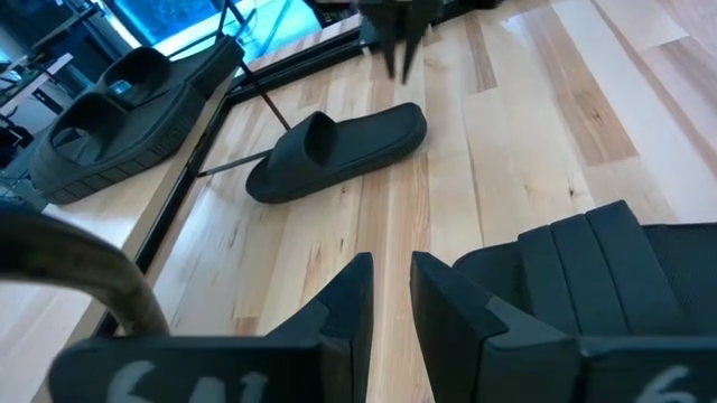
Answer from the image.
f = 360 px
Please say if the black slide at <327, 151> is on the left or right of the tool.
left
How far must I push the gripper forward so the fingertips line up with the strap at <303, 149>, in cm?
32.4
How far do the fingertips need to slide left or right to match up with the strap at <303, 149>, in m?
0.079 left
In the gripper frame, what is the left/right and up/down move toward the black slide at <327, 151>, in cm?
5.3 left, then 3.6 down
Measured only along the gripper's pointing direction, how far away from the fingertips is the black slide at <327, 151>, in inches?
13.8
